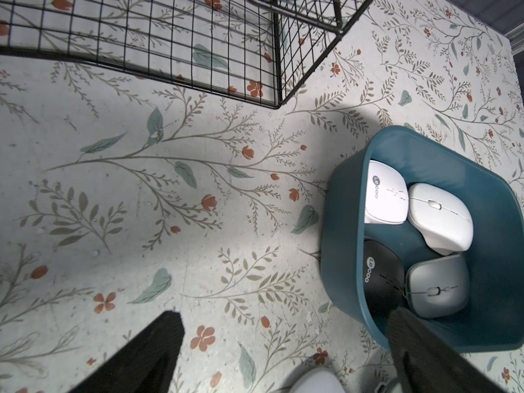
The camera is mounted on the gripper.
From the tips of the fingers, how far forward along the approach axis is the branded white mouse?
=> 127 mm.
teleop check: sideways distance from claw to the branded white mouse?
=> Right by 100 mm.
